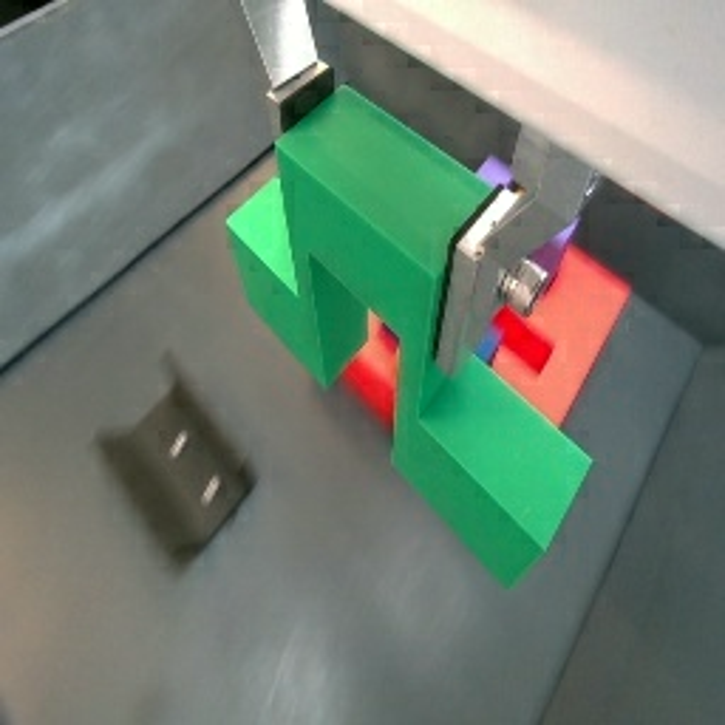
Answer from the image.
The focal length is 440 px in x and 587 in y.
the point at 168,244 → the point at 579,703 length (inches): 21.2
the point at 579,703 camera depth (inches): 12.8
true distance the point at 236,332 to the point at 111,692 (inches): 10.6
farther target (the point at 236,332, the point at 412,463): point at 236,332
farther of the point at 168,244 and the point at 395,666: point at 168,244
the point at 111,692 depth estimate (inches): 13.6
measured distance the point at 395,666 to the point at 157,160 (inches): 19.4
